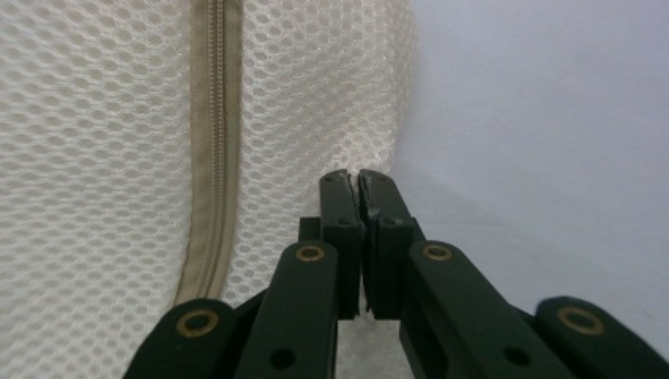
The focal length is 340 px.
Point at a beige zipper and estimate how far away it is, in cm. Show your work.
Position in the image: (209, 142)
Edge pixels: (191, 152), (239, 155)
Size in the image = √((239 - 191)² + (155 - 152)²) = 48 px
Physical size ≈ 1.8 cm
Depth = focal length × physical size / size in the image = 340 × 1.8 / 48 = 12.8 cm
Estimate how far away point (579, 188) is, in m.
0.117
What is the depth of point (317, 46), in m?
0.115
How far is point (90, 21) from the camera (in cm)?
10.3
